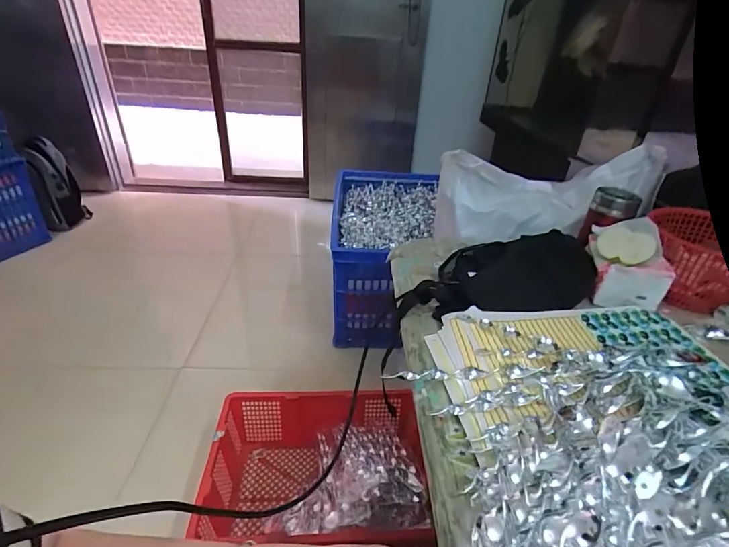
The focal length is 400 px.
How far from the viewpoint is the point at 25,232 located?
1.921 m

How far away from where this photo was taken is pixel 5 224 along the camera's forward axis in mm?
1825

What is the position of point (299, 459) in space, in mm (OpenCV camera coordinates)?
(-178, 510, 1086)

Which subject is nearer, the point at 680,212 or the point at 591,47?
the point at 680,212

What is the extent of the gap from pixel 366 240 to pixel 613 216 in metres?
0.855

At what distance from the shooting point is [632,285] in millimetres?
624

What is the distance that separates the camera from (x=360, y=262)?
1290mm

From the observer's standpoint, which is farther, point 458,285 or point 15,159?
point 15,159

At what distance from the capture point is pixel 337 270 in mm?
1316

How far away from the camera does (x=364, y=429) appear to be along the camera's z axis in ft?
3.400

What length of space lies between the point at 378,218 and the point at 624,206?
3.196 ft

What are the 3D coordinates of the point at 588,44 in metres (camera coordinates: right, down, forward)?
(0.684, -0.701, 1.208)

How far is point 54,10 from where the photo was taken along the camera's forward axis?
1.942 metres

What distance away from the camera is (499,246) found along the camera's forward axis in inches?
26.26

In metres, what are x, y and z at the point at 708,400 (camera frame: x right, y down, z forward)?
(0.360, 0.133, 0.414)

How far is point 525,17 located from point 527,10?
2.9 cm

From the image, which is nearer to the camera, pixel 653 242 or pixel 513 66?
pixel 653 242

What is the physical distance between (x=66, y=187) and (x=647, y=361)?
2.493 meters

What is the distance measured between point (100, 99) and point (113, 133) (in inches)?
7.42

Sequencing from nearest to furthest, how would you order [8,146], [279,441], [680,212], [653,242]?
[653,242] → [680,212] → [279,441] → [8,146]

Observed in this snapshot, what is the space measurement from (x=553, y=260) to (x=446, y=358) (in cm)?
29.3

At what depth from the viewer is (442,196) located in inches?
34.50

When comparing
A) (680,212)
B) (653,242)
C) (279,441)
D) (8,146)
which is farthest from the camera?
(8,146)
